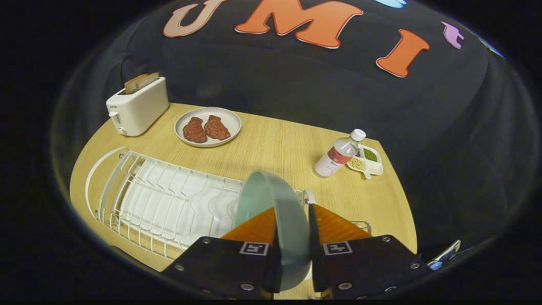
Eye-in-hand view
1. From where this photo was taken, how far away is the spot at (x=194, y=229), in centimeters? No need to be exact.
28cm
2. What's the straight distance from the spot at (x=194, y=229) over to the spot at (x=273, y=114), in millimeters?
524mm
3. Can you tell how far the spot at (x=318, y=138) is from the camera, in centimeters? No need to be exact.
57cm
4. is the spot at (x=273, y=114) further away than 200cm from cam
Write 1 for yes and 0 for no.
0
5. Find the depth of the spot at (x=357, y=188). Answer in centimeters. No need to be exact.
44cm
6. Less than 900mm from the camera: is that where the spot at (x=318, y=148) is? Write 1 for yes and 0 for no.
1
